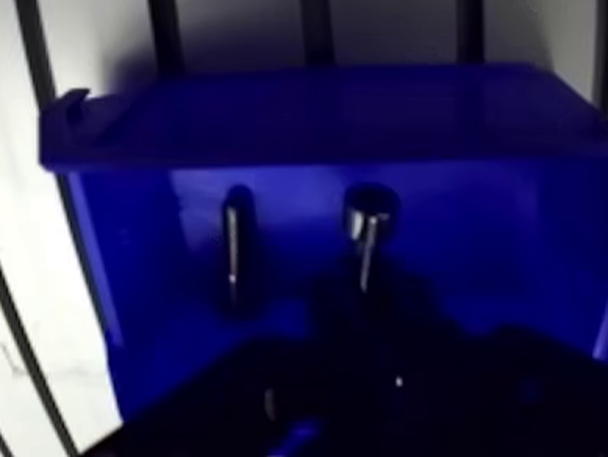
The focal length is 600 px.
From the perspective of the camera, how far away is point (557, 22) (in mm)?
180

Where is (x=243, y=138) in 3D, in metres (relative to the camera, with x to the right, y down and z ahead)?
(-0.014, -0.021, 0.138)

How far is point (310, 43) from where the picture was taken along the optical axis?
0.194m

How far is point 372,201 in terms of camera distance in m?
0.172

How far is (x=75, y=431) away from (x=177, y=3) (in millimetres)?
228

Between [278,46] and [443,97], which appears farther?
[278,46]

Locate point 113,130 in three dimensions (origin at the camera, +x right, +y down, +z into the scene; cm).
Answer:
(-4.9, -2.5, 14.9)

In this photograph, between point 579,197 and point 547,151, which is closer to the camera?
point 547,151

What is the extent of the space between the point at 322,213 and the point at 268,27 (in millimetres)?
69

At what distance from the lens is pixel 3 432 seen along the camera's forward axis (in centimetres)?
30.1

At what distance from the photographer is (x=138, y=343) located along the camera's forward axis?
0.691 feet

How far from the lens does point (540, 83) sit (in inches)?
6.54

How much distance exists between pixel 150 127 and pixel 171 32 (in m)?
0.062

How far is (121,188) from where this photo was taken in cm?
19.1

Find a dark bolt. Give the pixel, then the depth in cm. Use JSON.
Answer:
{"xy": [236, 246], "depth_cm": 21.6}

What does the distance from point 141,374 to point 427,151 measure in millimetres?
132

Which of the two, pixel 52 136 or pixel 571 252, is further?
pixel 571 252

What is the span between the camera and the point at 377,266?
0.171 metres

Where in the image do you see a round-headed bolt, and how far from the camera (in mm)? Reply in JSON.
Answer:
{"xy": [368, 226], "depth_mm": 168}

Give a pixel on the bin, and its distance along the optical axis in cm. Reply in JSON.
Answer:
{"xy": [318, 116], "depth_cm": 14.8}
